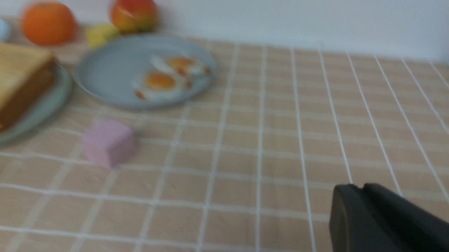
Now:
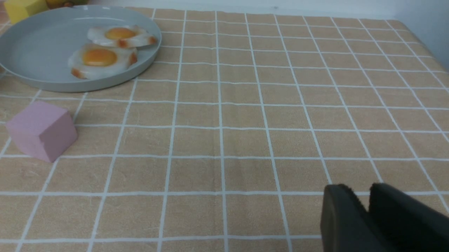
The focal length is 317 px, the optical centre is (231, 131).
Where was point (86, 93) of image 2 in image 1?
[146, 113]
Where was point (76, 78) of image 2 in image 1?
[139, 99]
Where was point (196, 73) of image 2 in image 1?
[242, 101]
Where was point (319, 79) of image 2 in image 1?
[358, 114]
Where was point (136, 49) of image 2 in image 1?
[193, 77]
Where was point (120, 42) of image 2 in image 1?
[179, 70]
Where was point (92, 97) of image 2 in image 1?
[151, 116]
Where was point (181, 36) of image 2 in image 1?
[232, 67]
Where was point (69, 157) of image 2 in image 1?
[128, 166]
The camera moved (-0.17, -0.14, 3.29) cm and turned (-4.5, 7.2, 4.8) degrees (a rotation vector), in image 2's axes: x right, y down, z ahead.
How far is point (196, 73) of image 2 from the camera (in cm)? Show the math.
Same point in image 1: (242, 101)
Lens distortion: small
With the camera's turn undone = (242, 101) rotated by (4.5, -7.2, -4.8) degrees = (198, 76)
Disparity in y = 76 - 73 = 3 px, too small to triangulate
Depth by eye ≈ 38.7 cm
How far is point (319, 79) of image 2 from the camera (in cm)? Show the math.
Same point in image 1: (358, 114)
Lens distortion: small
With the camera's turn undone = (358, 114) rotated by (4.5, -7.2, -4.8) degrees = (312, 81)
Disparity in x = 312 - 319 = -7 px, too small to triangulate
Depth by eye ≈ 39.6 cm
